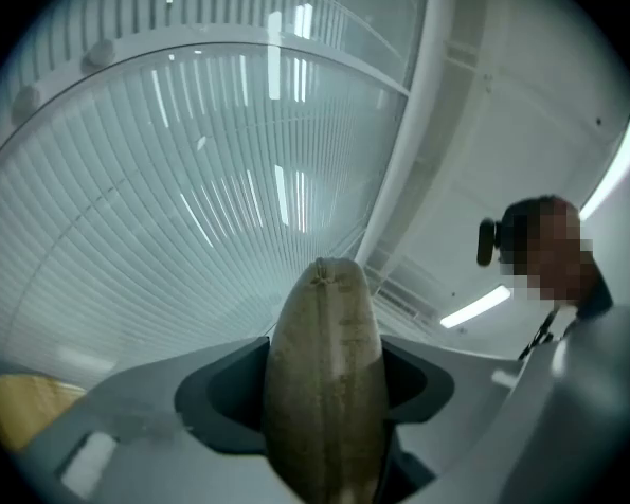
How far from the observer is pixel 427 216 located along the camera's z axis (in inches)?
75.37

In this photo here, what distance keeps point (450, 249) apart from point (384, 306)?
5.108 feet

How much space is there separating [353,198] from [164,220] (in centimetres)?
84.1

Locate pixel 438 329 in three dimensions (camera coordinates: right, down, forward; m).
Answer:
(2.521, 1.566, 2.578)

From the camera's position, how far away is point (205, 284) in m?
0.366

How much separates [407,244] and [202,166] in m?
2.743

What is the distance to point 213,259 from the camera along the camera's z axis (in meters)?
0.352

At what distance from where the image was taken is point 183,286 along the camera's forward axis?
12.17 inches

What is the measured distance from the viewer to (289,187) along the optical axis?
43.8cm

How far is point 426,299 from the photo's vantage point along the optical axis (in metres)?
2.738

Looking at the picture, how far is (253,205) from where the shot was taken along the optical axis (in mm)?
371

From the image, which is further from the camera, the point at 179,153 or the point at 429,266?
the point at 429,266

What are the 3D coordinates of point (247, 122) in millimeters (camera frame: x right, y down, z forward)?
(-125, -244, 239)

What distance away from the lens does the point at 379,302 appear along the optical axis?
9.377ft

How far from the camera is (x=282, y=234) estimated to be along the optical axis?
53.5cm

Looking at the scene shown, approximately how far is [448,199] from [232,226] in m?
2.296

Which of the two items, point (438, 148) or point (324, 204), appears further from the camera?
point (438, 148)

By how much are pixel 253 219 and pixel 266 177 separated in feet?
0.367

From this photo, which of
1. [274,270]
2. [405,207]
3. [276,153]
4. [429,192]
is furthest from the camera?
[405,207]

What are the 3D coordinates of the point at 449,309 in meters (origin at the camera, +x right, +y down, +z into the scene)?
(2.585, 1.093, 2.442)

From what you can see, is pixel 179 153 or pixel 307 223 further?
pixel 307 223

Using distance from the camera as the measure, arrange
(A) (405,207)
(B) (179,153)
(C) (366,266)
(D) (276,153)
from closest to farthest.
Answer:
(B) (179,153)
(D) (276,153)
(A) (405,207)
(C) (366,266)

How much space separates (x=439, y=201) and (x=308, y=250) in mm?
1959
